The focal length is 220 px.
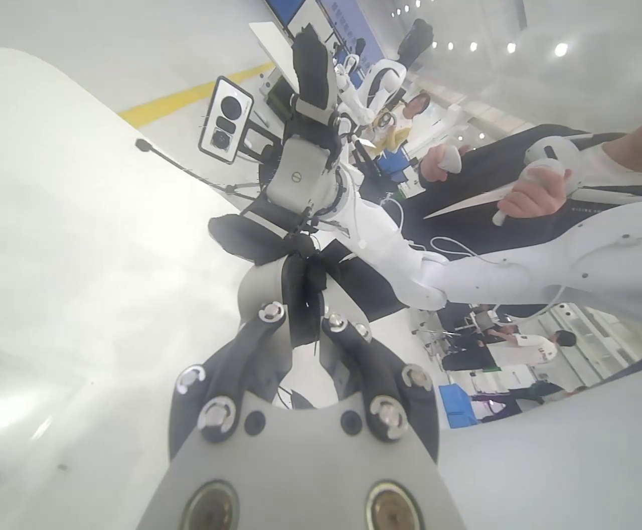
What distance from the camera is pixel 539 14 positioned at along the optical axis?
11.462ft

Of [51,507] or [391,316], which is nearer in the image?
[51,507]

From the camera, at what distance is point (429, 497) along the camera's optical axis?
4.8cm

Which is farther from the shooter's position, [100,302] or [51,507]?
[100,302]

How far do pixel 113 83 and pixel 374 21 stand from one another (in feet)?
21.023

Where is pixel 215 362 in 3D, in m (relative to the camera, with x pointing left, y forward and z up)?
(0.032, 0.077, -0.034)

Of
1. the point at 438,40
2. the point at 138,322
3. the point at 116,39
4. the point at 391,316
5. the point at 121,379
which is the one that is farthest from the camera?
the point at 438,40

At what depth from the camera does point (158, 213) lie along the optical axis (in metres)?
0.431

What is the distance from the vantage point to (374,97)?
5.741 feet

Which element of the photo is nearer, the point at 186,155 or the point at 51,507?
the point at 51,507

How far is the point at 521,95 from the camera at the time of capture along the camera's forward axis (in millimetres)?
4220

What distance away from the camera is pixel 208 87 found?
200.6cm

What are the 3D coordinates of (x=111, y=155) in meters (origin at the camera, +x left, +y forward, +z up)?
(0.363, 0.411, 0.197)

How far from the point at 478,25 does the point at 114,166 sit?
6.878 m

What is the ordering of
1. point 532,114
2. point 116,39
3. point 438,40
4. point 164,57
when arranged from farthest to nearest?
point 438,40
point 532,114
point 164,57
point 116,39

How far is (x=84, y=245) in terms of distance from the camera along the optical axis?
32.5 cm

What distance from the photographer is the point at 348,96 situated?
1.675 m

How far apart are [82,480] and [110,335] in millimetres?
150

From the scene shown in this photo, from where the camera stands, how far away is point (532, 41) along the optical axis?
376.5 centimetres

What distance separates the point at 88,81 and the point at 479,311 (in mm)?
4768

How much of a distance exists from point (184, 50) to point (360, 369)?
2920mm

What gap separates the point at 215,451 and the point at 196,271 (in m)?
0.431

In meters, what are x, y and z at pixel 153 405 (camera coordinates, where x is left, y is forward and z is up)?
(0.210, 0.303, -0.192)
